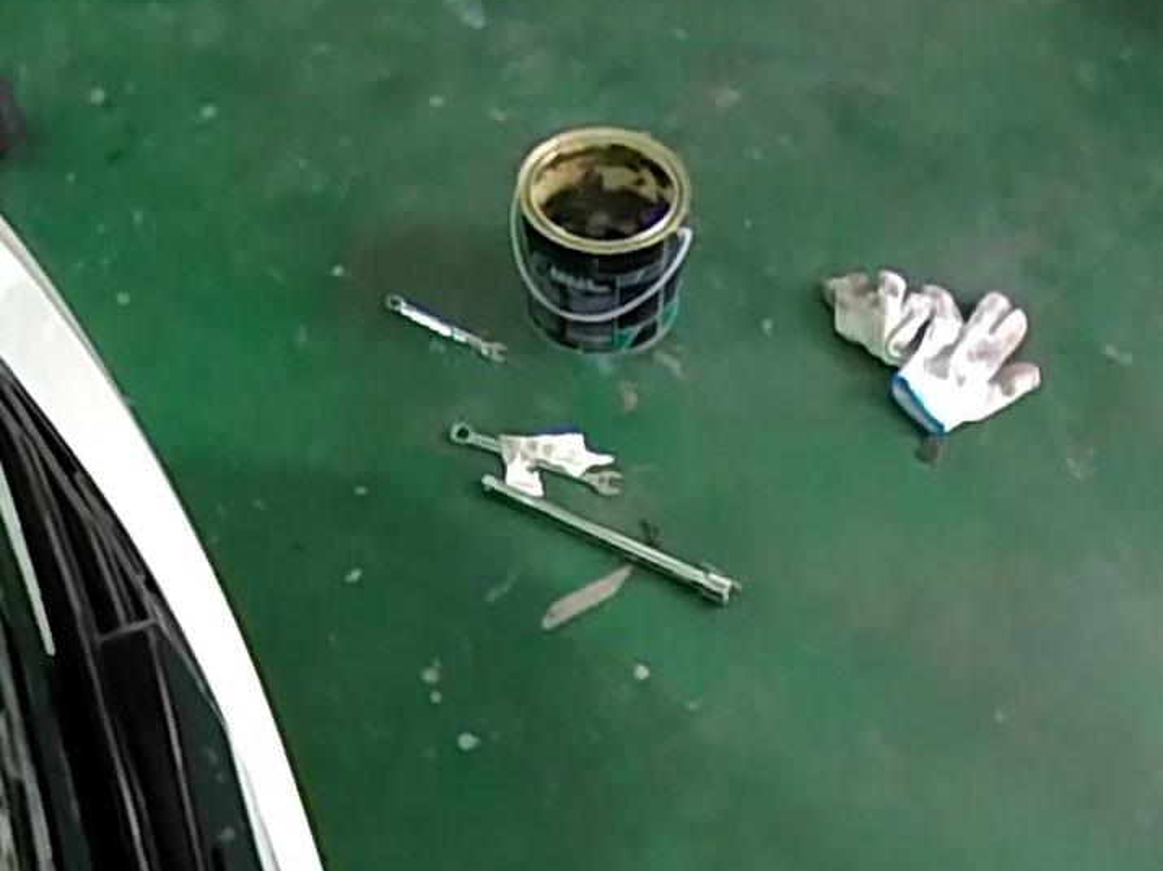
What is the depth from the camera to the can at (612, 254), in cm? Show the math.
Edges: (600, 125), (600, 354)
Actual size across the view ≈ 22.3 cm
Size in the image = 354 − 125 = 229 px
Focal length ≈ 1250 px
Depth = focal length × actual size ÷ size in the image = 1250 × 22.3 ÷ 229 = 121.7 cm
